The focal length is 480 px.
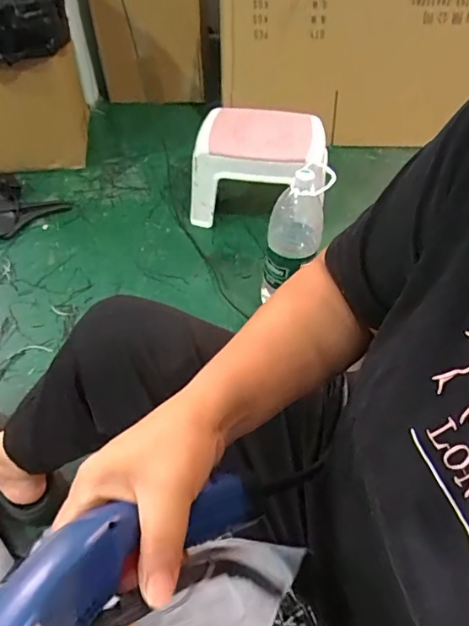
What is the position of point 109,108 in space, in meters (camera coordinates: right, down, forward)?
(-0.398, -0.651, 1.540)

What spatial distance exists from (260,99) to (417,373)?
120.6 cm

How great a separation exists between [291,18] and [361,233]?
1.127 meters

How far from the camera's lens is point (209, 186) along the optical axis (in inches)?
43.30

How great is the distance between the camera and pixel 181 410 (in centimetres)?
29.8

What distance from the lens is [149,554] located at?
249mm

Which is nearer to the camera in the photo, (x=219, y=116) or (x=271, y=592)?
(x=271, y=592)

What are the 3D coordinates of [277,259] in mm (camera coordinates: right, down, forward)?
(80, -100, 904)

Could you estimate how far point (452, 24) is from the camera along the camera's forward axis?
1.238 metres

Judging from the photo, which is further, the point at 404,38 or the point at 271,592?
the point at 404,38

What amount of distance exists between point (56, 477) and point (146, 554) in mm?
541

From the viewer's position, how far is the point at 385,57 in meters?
1.287

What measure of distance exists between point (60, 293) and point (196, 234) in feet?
1.145

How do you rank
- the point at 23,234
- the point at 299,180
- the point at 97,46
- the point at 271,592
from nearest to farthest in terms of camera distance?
the point at 271,592 < the point at 299,180 < the point at 23,234 < the point at 97,46

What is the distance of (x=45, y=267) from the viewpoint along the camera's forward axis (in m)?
1.096

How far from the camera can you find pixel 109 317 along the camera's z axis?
0.511m

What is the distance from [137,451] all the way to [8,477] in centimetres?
53.0

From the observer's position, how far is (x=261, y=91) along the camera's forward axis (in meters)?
1.297

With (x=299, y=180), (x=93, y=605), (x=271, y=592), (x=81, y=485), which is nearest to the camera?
(x=93, y=605)

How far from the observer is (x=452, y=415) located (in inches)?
9.69

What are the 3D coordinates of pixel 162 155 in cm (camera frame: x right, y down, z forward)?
(-19.7, -43.1, 132.5)

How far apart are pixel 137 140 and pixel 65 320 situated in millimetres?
642

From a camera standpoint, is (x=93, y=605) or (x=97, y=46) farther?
(x=97, y=46)
